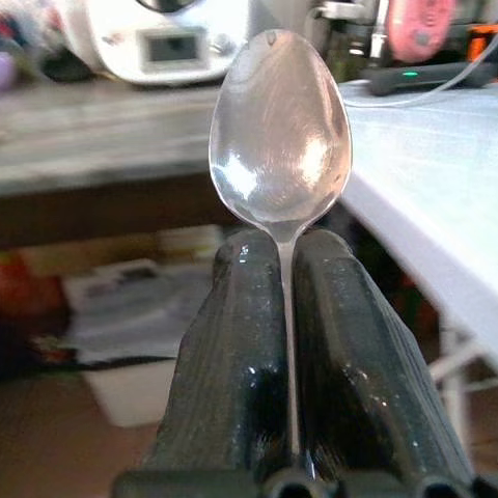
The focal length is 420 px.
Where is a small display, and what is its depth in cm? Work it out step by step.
Position in the image: (167, 49)
Edge pixels: (148, 50), (196, 46)
Apparent size = sqrt((196 - 148)^2 + (50 - 46)^2) = 48 px
Real size: about 8.1 cm
Depth = focal length * real size / apparent size = 420 * 8.1 / 48 = 70.9 cm
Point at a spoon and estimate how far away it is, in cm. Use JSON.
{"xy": [280, 134], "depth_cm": 11.2}
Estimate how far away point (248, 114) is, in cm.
11.6
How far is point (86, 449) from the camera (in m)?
0.848
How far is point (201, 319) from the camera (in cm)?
6.8
